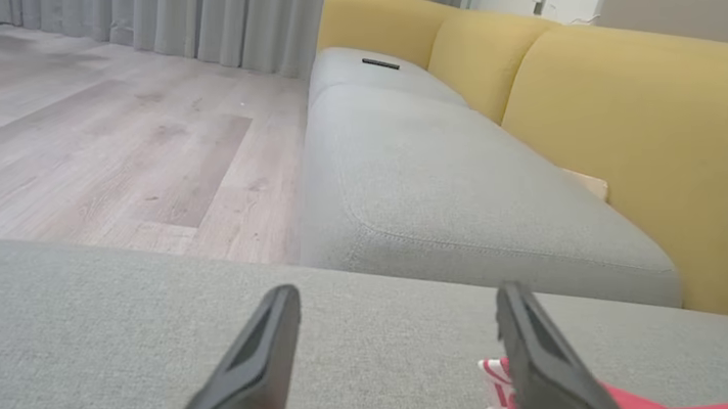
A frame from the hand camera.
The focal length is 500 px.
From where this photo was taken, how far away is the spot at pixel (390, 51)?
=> It's about 2.87 m away.
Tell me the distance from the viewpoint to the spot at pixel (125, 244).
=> It's about 1.14 m away.
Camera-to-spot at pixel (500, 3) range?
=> 2.84 m, roughly.
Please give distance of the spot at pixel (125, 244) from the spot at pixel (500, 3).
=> Best guess: 2.45 m.
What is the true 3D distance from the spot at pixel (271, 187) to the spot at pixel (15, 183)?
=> It's about 0.67 m.
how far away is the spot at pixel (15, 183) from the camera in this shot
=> 1.33 m or so.
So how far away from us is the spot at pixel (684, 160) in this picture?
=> The spot at pixel (684, 160) sits about 0.85 m away.
